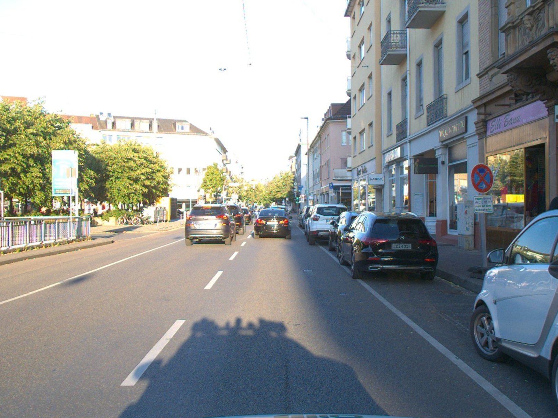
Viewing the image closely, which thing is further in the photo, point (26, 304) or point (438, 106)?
point (438, 106)

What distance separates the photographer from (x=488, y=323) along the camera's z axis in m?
5.97

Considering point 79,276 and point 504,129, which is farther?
point 504,129

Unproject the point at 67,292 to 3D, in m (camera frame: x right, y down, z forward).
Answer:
(-3.96, 1.50, 10.64)

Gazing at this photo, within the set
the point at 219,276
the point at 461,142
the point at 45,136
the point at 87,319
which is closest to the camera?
the point at 87,319

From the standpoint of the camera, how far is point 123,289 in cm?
1085

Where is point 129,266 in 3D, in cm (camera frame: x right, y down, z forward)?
(-398, 148, 1510)

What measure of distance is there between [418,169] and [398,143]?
6.90 m

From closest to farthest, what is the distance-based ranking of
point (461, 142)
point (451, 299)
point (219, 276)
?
point (451, 299) → point (219, 276) → point (461, 142)

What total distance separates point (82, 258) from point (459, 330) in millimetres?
13945

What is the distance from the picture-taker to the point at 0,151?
33.4 metres

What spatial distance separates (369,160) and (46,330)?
109ft

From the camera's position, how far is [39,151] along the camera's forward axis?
34.4 meters

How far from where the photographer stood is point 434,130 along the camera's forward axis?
22.6 meters

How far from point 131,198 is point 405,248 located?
3992 centimetres

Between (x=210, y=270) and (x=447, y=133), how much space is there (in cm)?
1115

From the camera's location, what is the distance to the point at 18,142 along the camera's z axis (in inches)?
1371

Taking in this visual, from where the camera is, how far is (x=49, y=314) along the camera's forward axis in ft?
27.1

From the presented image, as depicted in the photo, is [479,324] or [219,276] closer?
[479,324]

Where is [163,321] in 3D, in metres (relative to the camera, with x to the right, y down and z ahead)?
(-1.58, 1.47, 7.75)

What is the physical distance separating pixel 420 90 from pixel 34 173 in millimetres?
24101

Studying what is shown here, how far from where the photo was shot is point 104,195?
4743 centimetres

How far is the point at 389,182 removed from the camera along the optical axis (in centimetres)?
3290
